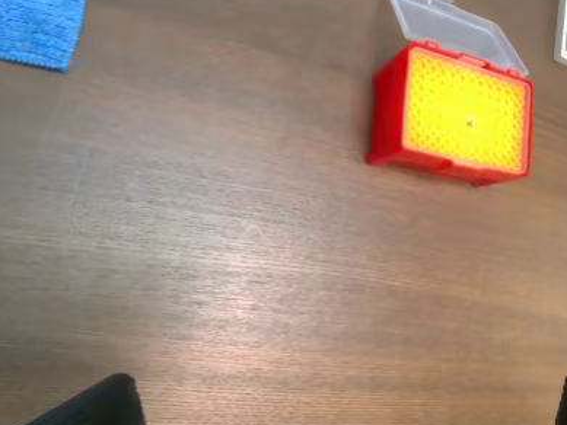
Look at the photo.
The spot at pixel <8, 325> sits 12.1 inches from the camera.
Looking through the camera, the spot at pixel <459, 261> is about 16.4 inches away.
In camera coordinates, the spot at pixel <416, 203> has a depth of 16.0 inches.
